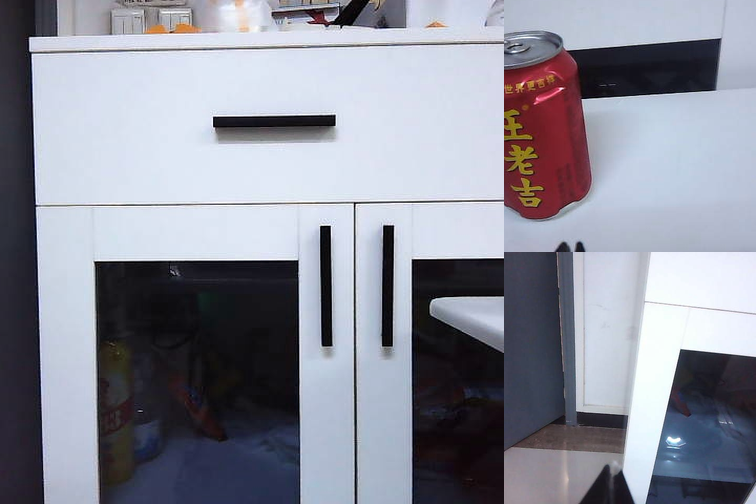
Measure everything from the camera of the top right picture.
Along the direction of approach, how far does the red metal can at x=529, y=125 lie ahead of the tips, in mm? 100 millimeters
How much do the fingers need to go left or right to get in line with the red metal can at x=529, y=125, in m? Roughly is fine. left: 0.04 meters
